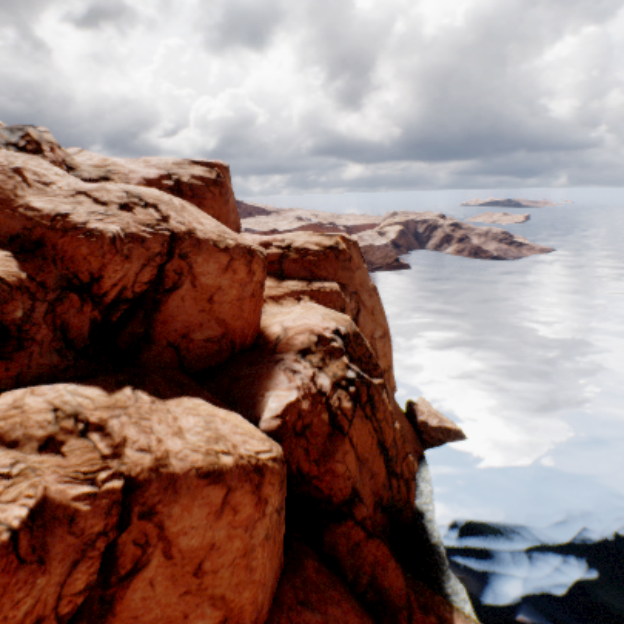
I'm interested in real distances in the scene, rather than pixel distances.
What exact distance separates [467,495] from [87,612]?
3295 cm

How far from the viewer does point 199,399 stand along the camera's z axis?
88.0 ft

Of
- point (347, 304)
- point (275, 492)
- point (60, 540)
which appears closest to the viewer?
point (60, 540)

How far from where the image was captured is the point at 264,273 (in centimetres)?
3702

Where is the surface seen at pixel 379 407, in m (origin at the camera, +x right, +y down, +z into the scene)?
(4.59, 6.48, 36.73)

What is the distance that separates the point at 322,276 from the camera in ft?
176

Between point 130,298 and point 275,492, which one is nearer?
point 275,492

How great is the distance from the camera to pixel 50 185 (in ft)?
94.8

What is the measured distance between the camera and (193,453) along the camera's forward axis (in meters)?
22.9

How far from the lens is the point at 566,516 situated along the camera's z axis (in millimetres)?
42740

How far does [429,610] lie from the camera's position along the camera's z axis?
31.7 m

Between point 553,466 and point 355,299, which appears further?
point 355,299

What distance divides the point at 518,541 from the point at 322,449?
18.5 m

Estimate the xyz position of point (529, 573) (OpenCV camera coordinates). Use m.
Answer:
(14.19, 17.05, 37.32)

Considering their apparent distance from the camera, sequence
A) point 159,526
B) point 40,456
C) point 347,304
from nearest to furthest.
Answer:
point 40,456, point 159,526, point 347,304

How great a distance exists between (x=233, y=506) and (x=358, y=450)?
1193 centimetres

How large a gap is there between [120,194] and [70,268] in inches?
271

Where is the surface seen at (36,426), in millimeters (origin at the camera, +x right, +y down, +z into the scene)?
(-11421, 4643, 20195)

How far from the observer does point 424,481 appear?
46408 millimetres

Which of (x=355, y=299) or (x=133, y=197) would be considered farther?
(x=355, y=299)

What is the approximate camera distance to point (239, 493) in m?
23.8

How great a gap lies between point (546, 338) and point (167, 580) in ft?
239

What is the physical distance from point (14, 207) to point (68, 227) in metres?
3.40
